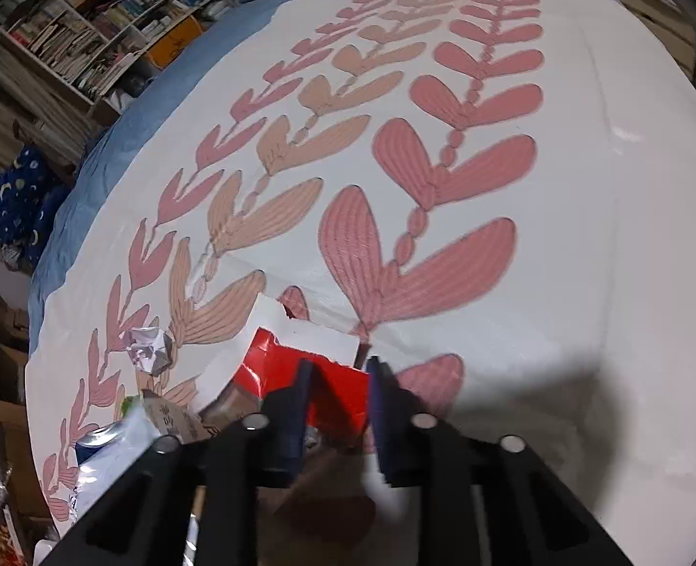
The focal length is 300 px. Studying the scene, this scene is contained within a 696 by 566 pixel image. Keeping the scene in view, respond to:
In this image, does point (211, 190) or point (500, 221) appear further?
point (211, 190)

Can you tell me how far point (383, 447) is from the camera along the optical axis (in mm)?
72

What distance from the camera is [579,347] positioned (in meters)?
0.079

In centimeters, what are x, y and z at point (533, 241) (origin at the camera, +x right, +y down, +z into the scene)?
(7.4, -1.7, 10.2)

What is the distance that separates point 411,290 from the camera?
114 mm

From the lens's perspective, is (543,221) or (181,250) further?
(181,250)

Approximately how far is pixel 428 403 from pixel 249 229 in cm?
13.3

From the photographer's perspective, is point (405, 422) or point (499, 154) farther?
point (499, 154)

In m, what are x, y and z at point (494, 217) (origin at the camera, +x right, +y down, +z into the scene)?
(0.062, -0.028, 0.113)

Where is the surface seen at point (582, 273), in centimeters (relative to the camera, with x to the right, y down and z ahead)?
(9.0, -0.4, 8.9)

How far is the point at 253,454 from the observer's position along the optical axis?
2.63 inches

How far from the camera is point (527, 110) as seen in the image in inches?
4.98

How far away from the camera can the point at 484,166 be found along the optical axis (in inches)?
4.87

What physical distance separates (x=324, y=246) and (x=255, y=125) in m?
0.159

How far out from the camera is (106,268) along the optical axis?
0.250 meters

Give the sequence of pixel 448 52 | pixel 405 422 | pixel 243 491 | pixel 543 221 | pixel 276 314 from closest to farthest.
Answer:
pixel 243 491 → pixel 405 422 → pixel 543 221 → pixel 276 314 → pixel 448 52

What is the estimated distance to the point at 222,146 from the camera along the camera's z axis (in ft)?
0.751

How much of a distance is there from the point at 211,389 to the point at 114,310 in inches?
6.52

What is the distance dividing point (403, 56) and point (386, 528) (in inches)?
11.64

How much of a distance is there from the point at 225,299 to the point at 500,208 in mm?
142

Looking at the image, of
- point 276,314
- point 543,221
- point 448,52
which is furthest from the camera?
point 448,52

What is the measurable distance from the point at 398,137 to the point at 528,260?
0.320 feet

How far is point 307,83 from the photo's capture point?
0.221 metres
